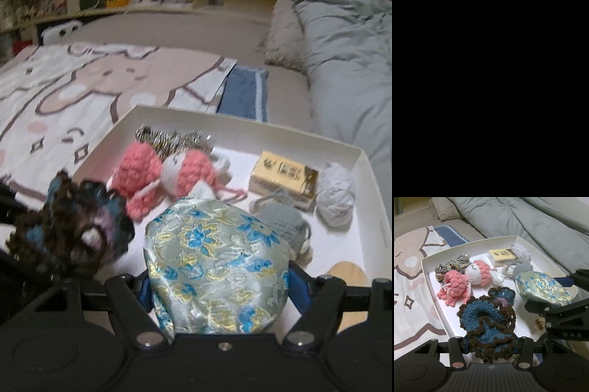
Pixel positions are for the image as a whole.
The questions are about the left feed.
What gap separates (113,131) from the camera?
298 mm

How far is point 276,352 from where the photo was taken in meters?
0.05

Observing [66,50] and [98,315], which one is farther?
[66,50]

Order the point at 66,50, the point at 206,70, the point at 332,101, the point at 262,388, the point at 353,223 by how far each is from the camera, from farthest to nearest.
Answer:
1. the point at 66,50
2. the point at 206,70
3. the point at 332,101
4. the point at 353,223
5. the point at 262,388

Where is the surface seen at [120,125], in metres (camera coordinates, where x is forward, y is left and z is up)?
(0.308, 0.097, 0.089)

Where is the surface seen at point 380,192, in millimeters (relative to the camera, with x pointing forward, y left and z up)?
(240, -212, 5)

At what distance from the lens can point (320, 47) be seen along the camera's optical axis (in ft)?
1.56

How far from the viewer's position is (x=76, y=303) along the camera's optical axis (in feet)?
0.23

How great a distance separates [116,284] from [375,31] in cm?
76.8

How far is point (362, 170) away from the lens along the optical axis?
275mm

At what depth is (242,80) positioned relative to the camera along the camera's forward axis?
0.49 metres

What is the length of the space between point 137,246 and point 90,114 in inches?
10.86

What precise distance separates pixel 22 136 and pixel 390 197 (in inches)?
21.34

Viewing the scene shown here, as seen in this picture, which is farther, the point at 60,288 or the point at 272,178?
the point at 272,178

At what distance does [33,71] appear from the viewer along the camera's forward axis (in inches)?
21.01

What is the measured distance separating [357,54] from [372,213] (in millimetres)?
411

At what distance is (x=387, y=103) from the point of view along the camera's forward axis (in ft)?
0.99
